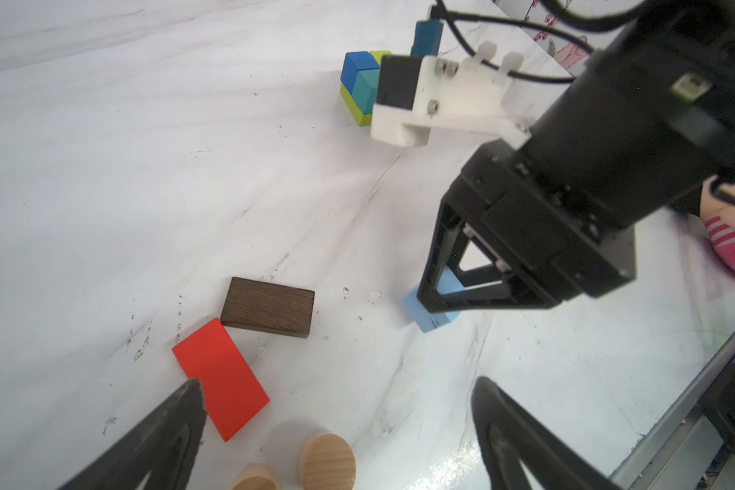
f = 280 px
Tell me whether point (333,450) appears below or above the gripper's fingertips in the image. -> Point (333,450) appears below the gripper's fingertips in the image.
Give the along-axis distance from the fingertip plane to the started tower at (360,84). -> Roughly 276mm ahead of the tips.
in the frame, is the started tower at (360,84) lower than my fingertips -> No.
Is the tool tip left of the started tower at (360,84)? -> yes
